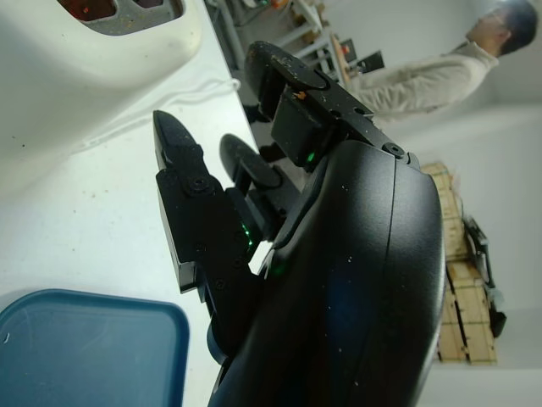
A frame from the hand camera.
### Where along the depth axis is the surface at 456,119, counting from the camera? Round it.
280 centimeters

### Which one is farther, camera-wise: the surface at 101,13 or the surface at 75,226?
the surface at 75,226

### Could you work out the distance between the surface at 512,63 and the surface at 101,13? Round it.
358 centimeters

